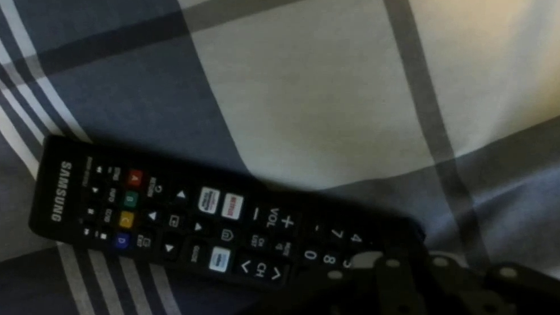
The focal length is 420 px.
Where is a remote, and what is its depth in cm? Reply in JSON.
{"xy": [204, 215], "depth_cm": 17.5}
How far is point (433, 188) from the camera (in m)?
0.171
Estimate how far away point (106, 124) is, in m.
0.172
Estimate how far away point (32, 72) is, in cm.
16.6
